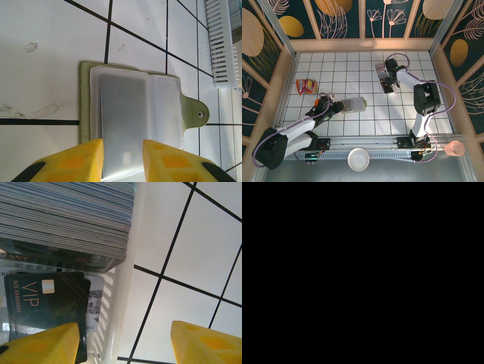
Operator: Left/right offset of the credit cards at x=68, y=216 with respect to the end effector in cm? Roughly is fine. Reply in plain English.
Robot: Looks like 3 cm to the left.
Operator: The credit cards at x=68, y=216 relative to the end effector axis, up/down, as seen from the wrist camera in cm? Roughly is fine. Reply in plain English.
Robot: That's 7 cm up, gripper frame.
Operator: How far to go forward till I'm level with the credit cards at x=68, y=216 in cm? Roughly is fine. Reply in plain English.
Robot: Roughly 1 cm ahead of the tips.
